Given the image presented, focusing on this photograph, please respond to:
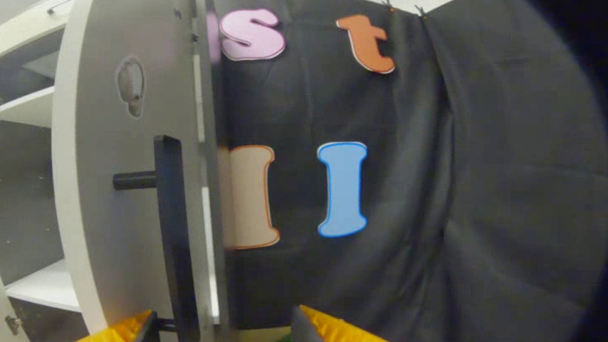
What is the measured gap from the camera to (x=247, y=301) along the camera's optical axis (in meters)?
0.698

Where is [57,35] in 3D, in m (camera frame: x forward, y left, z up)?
(0.290, 0.442, 0.353)

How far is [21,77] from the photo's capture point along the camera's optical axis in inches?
12.86

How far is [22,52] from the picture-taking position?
0.873ft

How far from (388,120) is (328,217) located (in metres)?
0.382

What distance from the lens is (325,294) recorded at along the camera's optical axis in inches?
29.36

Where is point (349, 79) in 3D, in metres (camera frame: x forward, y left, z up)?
(0.757, -0.154, 0.310)

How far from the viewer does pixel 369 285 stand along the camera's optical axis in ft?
2.540

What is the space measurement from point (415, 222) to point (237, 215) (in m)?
0.558

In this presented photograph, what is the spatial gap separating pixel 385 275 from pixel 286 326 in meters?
0.377

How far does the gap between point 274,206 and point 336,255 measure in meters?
0.248

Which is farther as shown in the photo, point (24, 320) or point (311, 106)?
point (311, 106)

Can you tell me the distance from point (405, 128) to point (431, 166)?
0.156 metres

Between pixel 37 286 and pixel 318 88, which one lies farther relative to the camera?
pixel 318 88

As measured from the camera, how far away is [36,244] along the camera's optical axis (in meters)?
0.368

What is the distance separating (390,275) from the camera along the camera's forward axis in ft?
2.580

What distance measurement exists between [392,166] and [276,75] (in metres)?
0.445

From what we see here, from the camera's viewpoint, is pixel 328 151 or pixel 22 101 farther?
pixel 328 151

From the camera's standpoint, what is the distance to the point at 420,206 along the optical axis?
2.613ft

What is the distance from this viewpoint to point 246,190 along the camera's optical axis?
688 mm

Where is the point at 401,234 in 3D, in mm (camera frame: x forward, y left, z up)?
(787, -324, -208)
